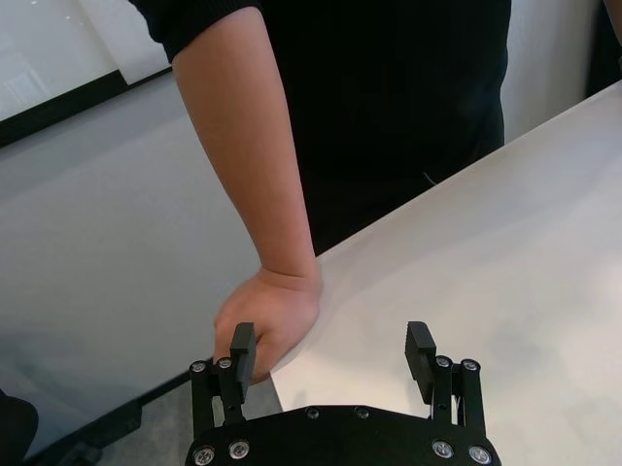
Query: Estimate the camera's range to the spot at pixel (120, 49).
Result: approx. 994mm
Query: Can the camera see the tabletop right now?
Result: yes
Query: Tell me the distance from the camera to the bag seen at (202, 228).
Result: no bag in this image
